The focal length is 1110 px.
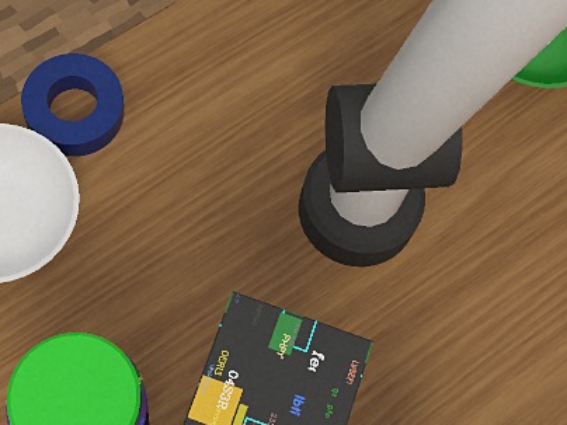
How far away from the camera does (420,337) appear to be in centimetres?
68.5

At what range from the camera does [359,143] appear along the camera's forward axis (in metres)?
0.570

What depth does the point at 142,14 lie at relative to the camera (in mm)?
1458

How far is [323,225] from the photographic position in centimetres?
66.7

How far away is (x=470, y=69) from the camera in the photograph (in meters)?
0.419

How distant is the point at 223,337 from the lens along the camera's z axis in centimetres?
47.0
